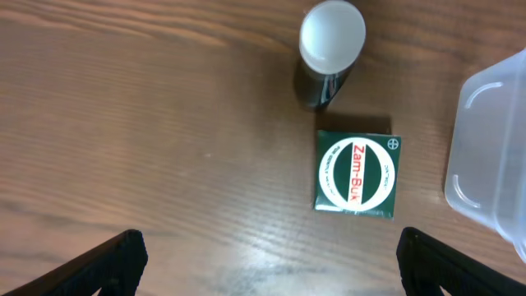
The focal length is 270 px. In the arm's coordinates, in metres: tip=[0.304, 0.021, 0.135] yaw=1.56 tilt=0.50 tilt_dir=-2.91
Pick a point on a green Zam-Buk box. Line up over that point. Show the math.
Green Zam-Buk box: pixel (356, 174)
Where the gripper would land: (284, 191)
Offset right in the image ≈ 0.056 m
Offset up in the image ≈ 0.018 m
Image right, in the arm's axes = (cos(yaw), sin(yaw)) = (cos(1.56), sin(1.56)) = (0.011, 1.000)
Image up, in the arm's axes = (-sin(yaw), cos(yaw)) = (-1.000, 0.011)
Move = offset right × image right + offset up × image up = 0.056 × (0.011, 1.000) + 0.018 × (-1.000, 0.011) = (-0.017, 0.056) m
New position = tip + move = (0.304, 0.021) + (-0.017, 0.056) = (0.287, 0.077) m
Distance to move = √((-0.017)² + 0.056²) = 0.059 m
Already lined up (within 0.02 m)? 0.059 ≥ 0.02, so no
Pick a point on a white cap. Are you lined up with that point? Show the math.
White cap: pixel (330, 37)
Where the gripper would land: (284, 191)
Offset right in the image ≈ 0.027 m
Offset up in the image ≈ 0.086 m
Image right, in the arm's axes = (cos(yaw), sin(yaw)) = (cos(1.56), sin(1.56)) = (0.011, 1.000)
Image up, in the arm's axes = (-sin(yaw), cos(yaw)) = (-1.000, 0.011)
Move = offset right × image right + offset up × image up = 0.027 × (0.011, 1.000) + 0.086 × (-1.000, 0.011) = (-0.086, 0.028) m
New position = tip + move = (0.304, 0.021) + (-0.086, 0.028) = (0.218, 0.049) m
Distance to move = √((-0.086)² + 0.028²) = 0.090 m
Lined up (within 0.02 m)? 0.090 ≥ 0.02, so no
